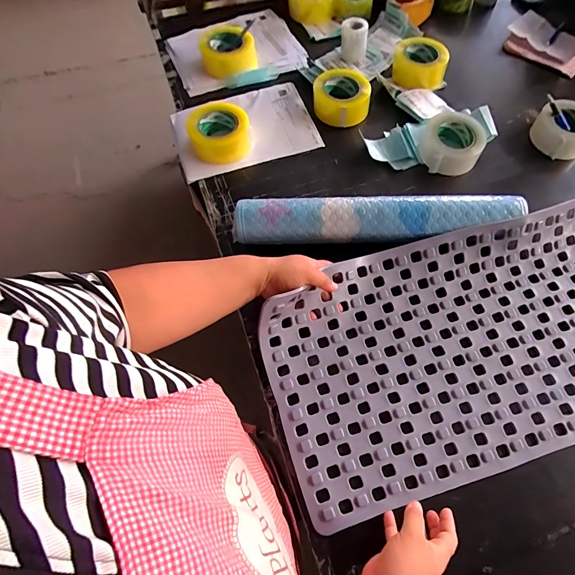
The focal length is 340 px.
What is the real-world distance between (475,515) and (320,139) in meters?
0.745

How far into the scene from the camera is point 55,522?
0.179 metres

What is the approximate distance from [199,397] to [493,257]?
1.790ft

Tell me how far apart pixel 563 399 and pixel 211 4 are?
1200 mm

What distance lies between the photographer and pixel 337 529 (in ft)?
1.370

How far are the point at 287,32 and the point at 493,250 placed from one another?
30.21 inches

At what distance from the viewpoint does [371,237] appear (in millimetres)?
594

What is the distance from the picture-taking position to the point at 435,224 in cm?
57.1

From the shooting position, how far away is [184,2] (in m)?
0.997

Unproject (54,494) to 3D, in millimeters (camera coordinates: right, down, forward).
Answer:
(-124, 113, 188)

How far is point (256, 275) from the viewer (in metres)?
0.487

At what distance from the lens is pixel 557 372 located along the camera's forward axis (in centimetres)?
48.1

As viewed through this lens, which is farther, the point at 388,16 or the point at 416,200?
the point at 388,16

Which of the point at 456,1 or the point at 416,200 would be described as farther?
the point at 456,1

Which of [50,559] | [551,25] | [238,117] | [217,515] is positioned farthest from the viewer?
[551,25]

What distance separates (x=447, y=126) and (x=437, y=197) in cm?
22.6

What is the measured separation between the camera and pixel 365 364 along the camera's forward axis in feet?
1.708

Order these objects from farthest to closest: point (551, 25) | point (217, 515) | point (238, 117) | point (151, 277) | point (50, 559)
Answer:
point (551, 25)
point (238, 117)
point (151, 277)
point (217, 515)
point (50, 559)

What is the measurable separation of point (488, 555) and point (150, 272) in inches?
22.60

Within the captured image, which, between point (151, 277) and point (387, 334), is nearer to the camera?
point (151, 277)

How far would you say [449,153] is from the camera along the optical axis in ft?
2.212

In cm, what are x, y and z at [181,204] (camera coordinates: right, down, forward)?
(-48.8, -37.8, 175.9)

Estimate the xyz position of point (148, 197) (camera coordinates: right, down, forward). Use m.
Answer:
(-0.634, -0.406, 1.752)
